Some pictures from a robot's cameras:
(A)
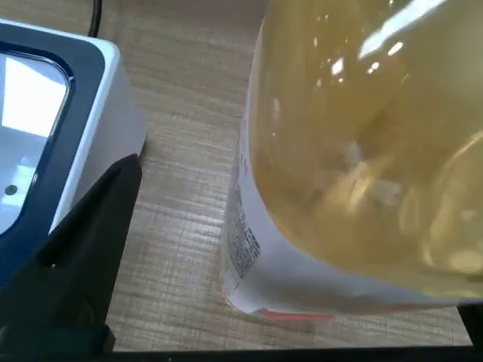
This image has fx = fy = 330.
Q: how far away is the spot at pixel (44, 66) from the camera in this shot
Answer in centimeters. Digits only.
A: 12.2
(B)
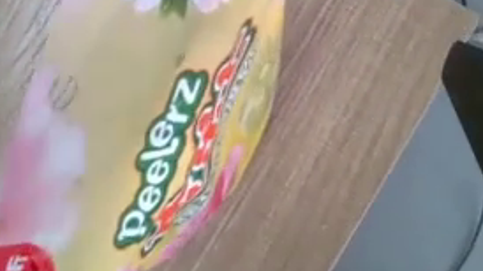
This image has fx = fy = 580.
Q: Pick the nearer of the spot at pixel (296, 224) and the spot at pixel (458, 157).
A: spot at pixel (296, 224)
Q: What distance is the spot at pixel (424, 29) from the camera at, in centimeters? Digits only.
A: 32.1
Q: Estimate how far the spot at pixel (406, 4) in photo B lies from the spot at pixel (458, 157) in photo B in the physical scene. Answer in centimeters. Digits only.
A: 89.4
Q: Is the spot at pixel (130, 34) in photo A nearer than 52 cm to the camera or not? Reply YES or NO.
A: YES.
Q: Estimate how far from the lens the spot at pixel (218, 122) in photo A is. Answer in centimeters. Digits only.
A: 19.9
